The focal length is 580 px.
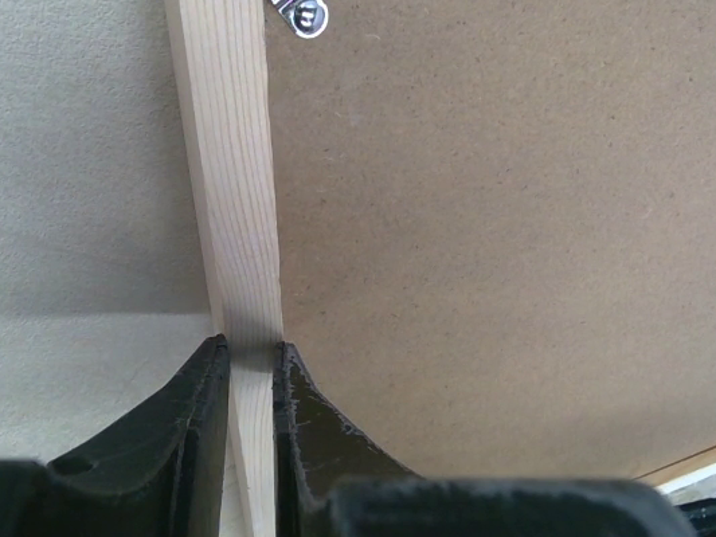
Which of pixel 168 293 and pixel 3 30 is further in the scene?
pixel 168 293

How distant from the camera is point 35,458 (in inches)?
6.29

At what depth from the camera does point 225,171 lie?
0.12 metres

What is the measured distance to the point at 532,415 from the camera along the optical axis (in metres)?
0.25

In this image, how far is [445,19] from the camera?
122 millimetres

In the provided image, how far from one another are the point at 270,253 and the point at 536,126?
0.242 ft

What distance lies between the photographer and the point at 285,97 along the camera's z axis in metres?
0.12

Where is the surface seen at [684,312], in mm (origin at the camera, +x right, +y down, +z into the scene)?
(126, 17, 242)

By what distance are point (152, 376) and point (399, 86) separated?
0.339ft

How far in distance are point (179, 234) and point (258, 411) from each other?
6.0 cm

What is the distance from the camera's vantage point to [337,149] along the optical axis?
5.17 inches

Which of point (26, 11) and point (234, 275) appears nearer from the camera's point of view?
point (26, 11)

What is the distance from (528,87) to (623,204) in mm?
62

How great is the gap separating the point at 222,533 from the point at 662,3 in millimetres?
219

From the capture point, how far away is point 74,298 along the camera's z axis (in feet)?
0.44

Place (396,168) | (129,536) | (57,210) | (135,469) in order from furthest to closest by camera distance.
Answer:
(396,168) > (57,210) > (135,469) > (129,536)

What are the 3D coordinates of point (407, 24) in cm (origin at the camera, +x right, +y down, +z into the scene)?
(1.0, -5.0, 11.9)

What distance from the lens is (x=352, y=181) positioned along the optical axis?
13.8 centimetres

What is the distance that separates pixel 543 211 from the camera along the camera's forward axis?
0.17 m

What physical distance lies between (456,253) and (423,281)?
0.01m

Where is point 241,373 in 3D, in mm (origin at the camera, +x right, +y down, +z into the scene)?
(-32, 29, 154)

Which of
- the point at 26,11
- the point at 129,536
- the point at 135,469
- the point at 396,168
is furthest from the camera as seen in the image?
the point at 396,168

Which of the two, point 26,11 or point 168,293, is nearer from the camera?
point 26,11
